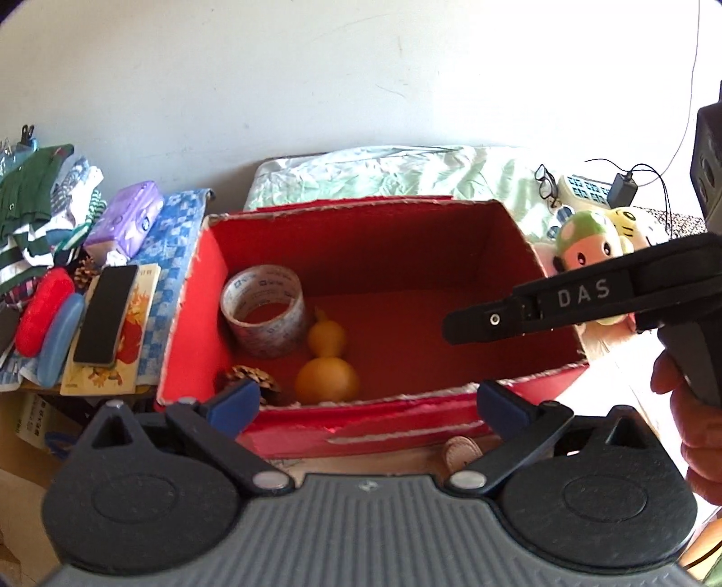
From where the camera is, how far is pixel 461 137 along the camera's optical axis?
2.087 ft

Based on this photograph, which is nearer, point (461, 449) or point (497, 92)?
point (461, 449)

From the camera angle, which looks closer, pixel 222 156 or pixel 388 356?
pixel 388 356

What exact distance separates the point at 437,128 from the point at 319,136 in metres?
0.242

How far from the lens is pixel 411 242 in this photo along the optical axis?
340mm

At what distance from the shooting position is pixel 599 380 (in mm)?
323

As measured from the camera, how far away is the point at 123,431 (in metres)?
0.070

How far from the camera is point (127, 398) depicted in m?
0.315

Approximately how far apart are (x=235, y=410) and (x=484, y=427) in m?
0.218

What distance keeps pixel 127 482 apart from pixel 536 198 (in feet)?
2.133

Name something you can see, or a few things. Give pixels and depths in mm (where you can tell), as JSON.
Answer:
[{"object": "red box", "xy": [361, 225], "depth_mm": 314}, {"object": "purple pack", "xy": [126, 216], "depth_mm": 428}, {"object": "picture book", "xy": [134, 340], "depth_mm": 351}, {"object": "yellow-brown gourd", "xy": [326, 361], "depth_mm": 281}, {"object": "pine cone", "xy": [255, 375]}]

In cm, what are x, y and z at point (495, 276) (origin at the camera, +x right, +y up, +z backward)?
(13.0, 2.6, -33.9)

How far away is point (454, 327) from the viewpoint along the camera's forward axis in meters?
0.160

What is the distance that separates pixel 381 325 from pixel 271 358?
0.405 ft

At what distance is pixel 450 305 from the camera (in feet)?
1.273

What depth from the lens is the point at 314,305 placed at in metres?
0.382

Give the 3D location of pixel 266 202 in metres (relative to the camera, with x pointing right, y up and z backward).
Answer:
(-0.171, 0.159, -0.512)

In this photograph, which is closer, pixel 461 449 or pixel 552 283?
pixel 552 283
